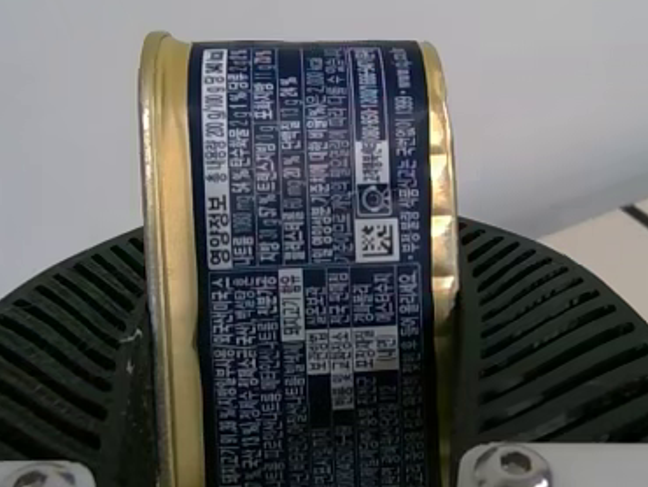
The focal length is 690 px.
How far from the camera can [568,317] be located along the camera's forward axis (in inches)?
3.90

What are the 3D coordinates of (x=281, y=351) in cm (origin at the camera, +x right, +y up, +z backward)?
(-0.6, -1.6, -10.4)

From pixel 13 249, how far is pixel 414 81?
0.361 meters

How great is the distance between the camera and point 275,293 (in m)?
0.103

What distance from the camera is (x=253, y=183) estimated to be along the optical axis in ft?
0.334

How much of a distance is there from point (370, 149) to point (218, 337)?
36 millimetres

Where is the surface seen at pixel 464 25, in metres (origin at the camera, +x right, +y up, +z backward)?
(0.094, 0.145, -0.444)

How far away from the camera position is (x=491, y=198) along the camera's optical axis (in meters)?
0.562

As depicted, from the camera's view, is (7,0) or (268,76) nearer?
(268,76)

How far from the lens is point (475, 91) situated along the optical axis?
0.484 meters

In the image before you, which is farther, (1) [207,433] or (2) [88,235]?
(2) [88,235]

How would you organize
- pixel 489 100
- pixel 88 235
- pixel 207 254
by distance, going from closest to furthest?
1. pixel 207 254
2. pixel 88 235
3. pixel 489 100

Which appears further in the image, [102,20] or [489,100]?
[489,100]

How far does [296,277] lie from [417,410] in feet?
0.092

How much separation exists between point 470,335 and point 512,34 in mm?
414

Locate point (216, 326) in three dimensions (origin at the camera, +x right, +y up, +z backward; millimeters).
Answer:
(-16, -12, -103)

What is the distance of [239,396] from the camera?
0.104m

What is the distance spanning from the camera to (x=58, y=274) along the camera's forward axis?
11.2cm

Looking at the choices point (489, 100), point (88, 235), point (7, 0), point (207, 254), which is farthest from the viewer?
point (489, 100)

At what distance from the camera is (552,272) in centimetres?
10.9

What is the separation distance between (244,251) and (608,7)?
1.547 feet

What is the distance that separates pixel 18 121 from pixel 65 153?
0.031m

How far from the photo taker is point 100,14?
0.350 meters
